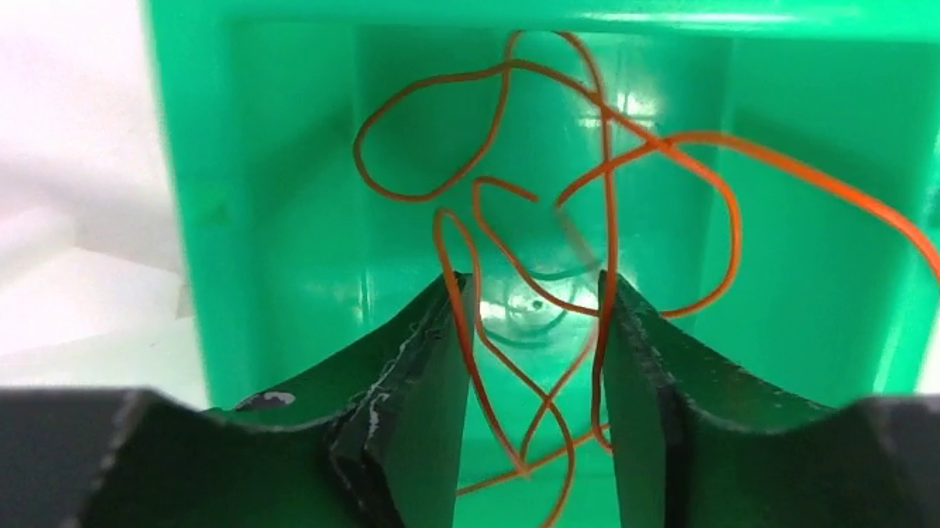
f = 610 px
Is the green bin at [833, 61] less than 6 centimeters from the gripper's fingertips? Write 1 for yes and 0 for no.
Answer:
0
